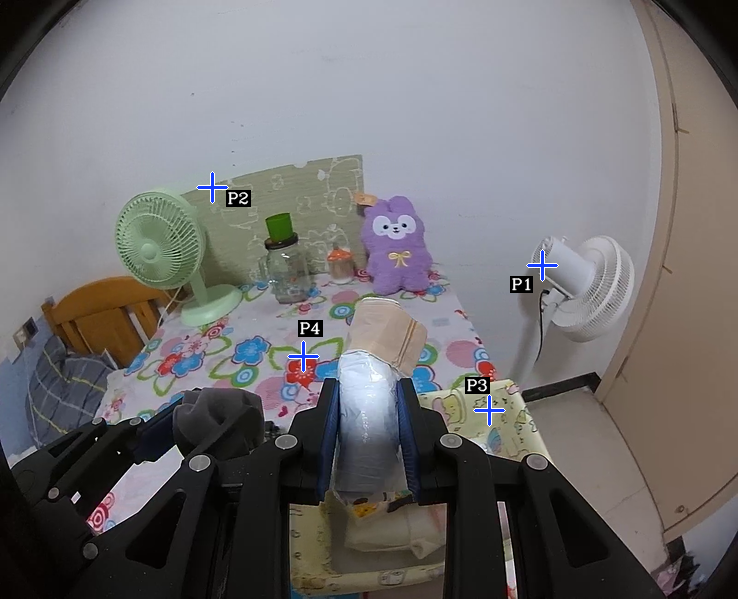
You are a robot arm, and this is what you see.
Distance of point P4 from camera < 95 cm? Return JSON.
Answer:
{"value": true}
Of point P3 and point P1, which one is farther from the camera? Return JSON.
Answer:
{"value": "point P1"}
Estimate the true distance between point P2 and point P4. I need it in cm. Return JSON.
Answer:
{"value_cm": 49.1}
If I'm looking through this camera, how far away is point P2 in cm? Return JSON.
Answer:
{"value_cm": 57.5}
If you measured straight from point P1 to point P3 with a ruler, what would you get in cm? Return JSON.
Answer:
{"value_cm": 47.2}
